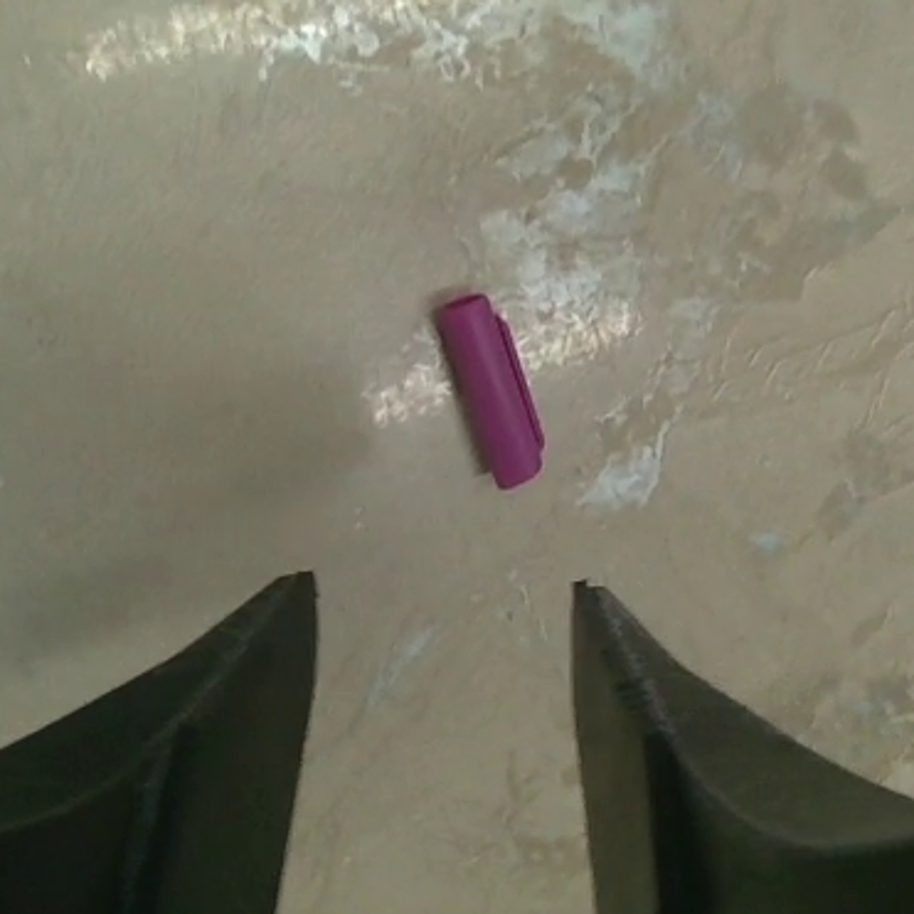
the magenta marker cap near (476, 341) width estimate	1.4 cm.
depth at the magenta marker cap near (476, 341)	20.2 cm.
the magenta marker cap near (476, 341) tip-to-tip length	4.2 cm.
